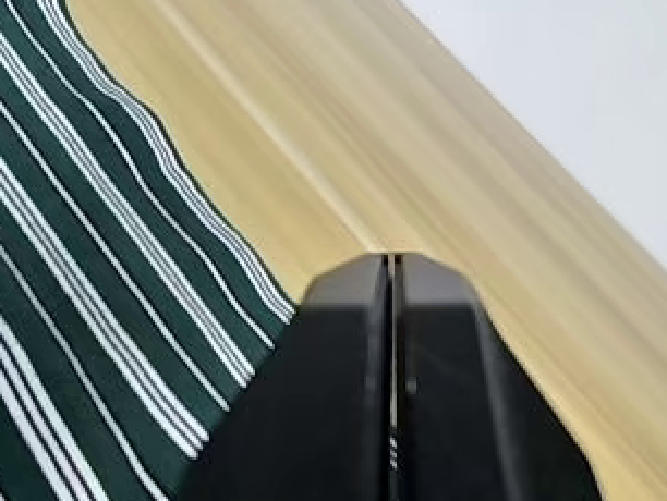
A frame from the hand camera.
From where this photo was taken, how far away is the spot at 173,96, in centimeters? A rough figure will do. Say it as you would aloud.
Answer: thirty-two centimetres
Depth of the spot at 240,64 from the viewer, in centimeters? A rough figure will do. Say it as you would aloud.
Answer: thirty-nine centimetres
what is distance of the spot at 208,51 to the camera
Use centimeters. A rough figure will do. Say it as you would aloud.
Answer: thirty-seven centimetres
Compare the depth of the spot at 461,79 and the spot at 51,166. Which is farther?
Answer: the spot at 461,79
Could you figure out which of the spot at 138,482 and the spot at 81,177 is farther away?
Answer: the spot at 81,177
